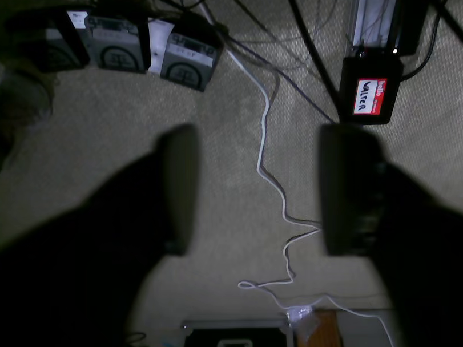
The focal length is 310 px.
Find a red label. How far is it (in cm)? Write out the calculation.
Position in the image: (370, 91)
Edges: (366, 114), (373, 78)
Span in the image = sqrt((373 - 366)^2 + (114 - 78)^2) = 37 px
Physical span ≈ 6.8 cm
Depth = focal length * physical span / span in the image = 310 * 6.8 / 37 = 57.0 cm
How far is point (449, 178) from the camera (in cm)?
81.9
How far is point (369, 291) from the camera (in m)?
1.11
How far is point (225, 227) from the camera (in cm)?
93.7
